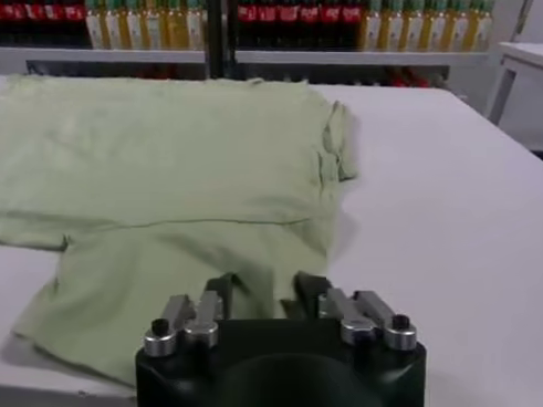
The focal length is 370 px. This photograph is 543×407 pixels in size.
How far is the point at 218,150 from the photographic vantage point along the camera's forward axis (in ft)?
1.295

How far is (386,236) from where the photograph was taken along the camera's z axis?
0.271 meters

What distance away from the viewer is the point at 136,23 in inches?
50.50

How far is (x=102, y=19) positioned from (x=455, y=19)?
3.988 ft

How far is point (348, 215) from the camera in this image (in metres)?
0.292

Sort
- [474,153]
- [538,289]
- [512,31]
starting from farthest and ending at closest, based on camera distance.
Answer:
[512,31], [474,153], [538,289]

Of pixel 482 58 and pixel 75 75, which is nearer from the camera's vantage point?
pixel 482 58

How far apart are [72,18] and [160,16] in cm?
32.3

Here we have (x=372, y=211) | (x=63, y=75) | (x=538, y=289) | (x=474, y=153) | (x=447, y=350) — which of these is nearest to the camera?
(x=447, y=350)

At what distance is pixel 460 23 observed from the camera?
4.087 ft

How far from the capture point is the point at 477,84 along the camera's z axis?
1351 millimetres

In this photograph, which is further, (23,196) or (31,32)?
(31,32)

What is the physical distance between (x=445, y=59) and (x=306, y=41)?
0.490 metres

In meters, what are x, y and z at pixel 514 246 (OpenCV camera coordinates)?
(0.170, 0.030, 0.260)

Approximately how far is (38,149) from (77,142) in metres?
0.042

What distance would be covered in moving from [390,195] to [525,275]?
0.368 ft

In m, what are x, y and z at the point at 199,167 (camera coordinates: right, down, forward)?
(-0.072, -0.036, 0.363)

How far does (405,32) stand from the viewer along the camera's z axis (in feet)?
4.146

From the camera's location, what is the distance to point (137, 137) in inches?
16.66

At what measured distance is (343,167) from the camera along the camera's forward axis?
1.155 feet

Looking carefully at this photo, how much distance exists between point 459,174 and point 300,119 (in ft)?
0.649

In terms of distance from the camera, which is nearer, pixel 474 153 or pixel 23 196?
pixel 23 196

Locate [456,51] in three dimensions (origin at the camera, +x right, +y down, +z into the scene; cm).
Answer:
(63.9, -52.6, 128.9)
